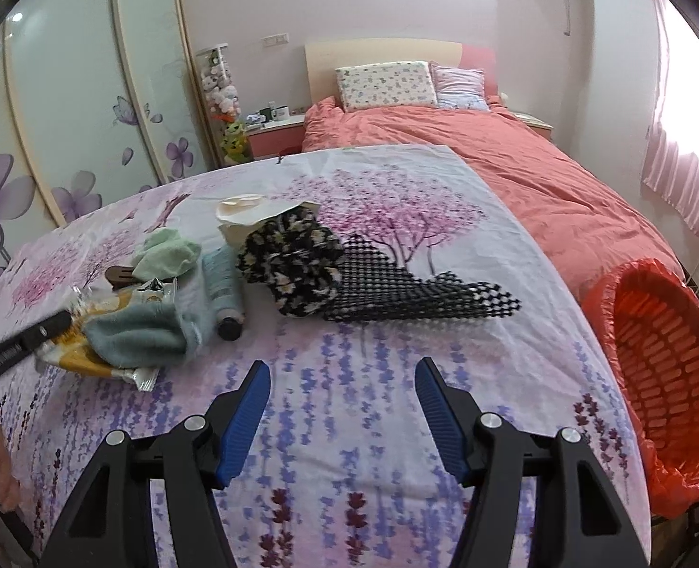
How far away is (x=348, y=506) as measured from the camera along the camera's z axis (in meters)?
0.11

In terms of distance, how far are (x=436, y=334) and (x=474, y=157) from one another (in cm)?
113.5

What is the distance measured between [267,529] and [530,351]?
18.4 cm

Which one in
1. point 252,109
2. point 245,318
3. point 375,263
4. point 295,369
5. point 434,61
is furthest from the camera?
point 252,109

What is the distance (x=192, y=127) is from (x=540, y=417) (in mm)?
2334

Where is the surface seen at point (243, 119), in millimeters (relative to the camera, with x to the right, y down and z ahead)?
(-799, -1255, 1855)

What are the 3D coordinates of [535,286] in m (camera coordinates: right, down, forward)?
(0.144, 0.001, 0.193)

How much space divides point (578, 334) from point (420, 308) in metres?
0.12

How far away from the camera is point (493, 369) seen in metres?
0.15

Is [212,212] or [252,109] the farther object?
[252,109]

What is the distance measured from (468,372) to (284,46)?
233.0 cm

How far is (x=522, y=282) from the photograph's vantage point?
0.650 ft

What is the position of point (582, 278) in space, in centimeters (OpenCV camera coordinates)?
(54.6, -1.8, 52.5)

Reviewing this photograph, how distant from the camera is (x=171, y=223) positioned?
1.041 feet

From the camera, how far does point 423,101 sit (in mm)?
1666

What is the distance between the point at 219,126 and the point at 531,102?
8.789 ft

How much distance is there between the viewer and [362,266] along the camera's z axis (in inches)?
8.85

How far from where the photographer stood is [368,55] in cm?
159.8

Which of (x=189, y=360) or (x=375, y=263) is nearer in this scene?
(x=189, y=360)

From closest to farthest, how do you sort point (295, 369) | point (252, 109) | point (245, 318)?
point (295, 369) < point (245, 318) < point (252, 109)

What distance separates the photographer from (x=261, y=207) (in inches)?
7.81

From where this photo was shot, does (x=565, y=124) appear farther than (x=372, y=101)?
Yes

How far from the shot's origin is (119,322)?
148 millimetres
